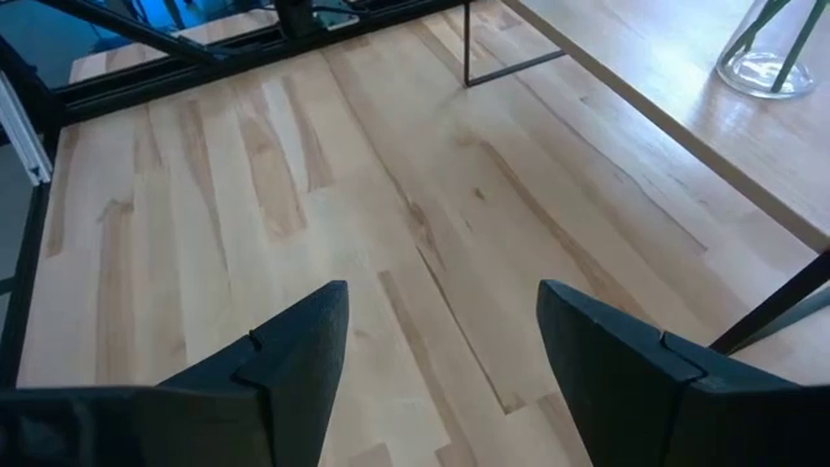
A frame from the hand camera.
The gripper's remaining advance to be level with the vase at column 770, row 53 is 19.2cm.
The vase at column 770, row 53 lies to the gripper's right.
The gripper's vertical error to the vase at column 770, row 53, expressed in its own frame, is 6.7cm up.
